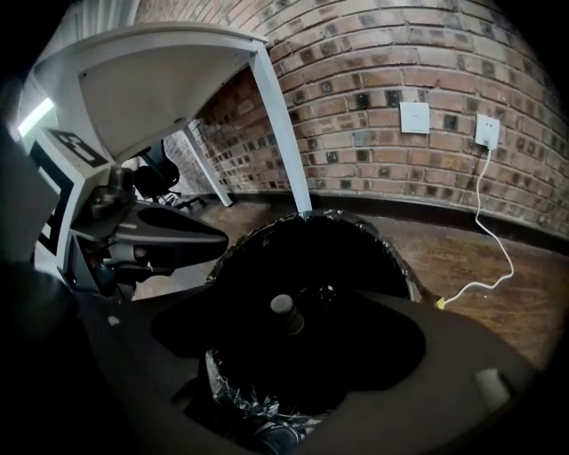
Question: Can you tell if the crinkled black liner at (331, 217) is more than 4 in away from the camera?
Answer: Yep.

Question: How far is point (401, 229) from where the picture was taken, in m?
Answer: Around 0.410 m.

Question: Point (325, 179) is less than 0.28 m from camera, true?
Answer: Nope.

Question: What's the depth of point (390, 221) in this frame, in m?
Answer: The camera is 0.451 m from point (390, 221).

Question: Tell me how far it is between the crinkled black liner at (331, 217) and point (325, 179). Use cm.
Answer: My estimate is 40.2 cm.

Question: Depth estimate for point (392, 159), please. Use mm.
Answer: Approximately 337 mm.

